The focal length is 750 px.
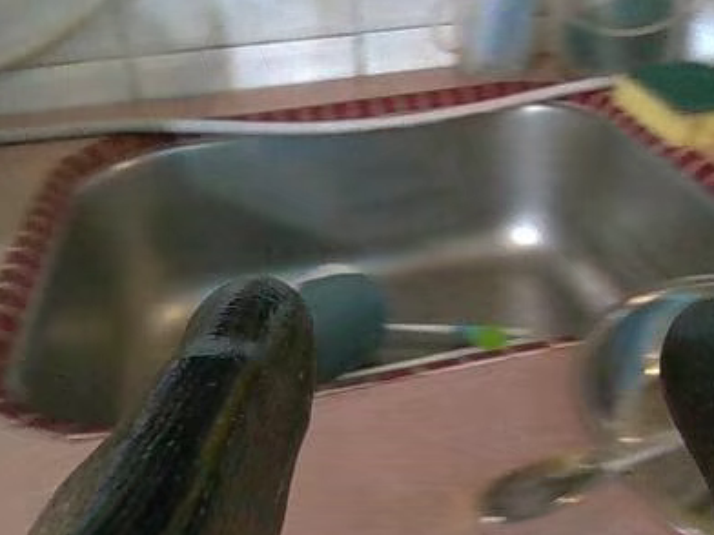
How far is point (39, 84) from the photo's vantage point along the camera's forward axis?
629mm

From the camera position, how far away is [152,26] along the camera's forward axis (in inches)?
24.46

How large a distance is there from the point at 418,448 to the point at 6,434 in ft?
0.532

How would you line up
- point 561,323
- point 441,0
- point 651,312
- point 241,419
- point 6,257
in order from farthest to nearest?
point 441,0
point 561,323
point 6,257
point 651,312
point 241,419

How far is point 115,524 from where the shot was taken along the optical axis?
0.201ft

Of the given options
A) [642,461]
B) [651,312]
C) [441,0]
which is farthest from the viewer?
[441,0]

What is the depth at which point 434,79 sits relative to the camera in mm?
643

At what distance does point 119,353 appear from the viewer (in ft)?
1.741

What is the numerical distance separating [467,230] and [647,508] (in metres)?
0.437

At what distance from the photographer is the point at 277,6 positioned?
62.9cm

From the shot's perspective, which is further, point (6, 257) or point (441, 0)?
point (441, 0)

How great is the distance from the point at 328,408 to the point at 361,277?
0.849ft

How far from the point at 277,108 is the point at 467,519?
44.6cm

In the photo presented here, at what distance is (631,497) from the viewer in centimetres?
23.6

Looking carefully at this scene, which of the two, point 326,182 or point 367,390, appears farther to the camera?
point 326,182

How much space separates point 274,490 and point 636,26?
56.7cm

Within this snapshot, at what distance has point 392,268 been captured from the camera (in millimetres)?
650

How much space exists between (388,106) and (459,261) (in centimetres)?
15.3

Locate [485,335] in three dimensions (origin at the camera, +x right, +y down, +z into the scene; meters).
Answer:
(0.103, 0.055, 0.572)

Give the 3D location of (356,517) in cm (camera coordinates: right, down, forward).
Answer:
(0.0, 8.4, 24.5)

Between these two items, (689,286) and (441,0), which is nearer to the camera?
(689,286)

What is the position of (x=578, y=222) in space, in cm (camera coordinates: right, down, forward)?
(19.0, -3.8, 60.9)

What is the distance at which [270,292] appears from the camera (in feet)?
0.334
